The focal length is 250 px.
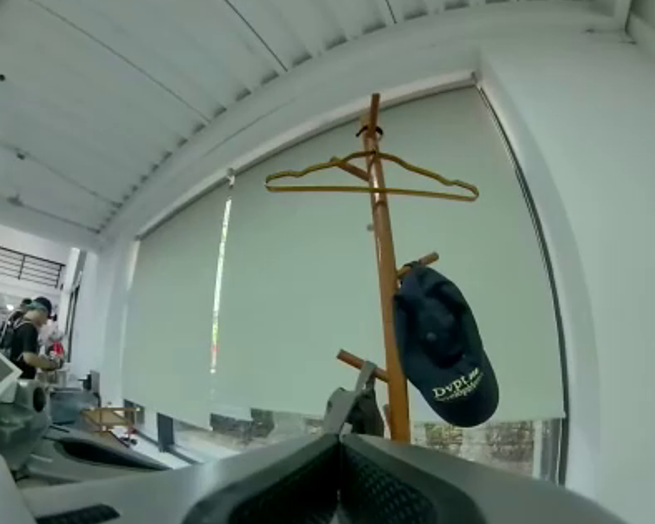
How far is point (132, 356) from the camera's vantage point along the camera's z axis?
82.48 inches

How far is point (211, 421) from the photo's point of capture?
133.5 centimetres

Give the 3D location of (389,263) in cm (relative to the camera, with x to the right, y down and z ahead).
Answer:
(10.8, 0.1, 43.3)

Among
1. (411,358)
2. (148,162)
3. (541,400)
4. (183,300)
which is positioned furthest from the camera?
(148,162)

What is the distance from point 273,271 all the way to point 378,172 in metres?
1.006

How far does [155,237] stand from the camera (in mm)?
2551

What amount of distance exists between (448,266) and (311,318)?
64.9 centimetres

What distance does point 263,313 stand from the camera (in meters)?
1.332

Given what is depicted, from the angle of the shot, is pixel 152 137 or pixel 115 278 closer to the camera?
pixel 152 137

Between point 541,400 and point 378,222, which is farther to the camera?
point 541,400

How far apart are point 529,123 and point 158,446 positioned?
3.142 metres

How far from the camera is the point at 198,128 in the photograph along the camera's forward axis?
201.9cm

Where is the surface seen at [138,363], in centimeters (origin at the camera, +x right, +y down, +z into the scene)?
(-185.6, 90.0, 198.7)

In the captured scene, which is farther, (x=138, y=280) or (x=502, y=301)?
(x=138, y=280)

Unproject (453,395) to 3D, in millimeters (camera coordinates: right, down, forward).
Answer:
(193, 197, 320)

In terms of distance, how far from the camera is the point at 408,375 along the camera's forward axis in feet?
1.163

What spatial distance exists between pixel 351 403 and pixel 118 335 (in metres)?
3.192

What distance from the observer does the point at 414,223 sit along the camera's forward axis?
1.082 m

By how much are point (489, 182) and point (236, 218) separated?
1.556 metres

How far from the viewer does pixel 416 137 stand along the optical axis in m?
1.260

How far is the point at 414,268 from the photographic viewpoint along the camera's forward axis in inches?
15.50

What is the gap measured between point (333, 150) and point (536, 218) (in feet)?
3.747

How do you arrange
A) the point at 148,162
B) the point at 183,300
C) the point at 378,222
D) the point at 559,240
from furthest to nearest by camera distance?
1. the point at 148,162
2. the point at 183,300
3. the point at 559,240
4. the point at 378,222
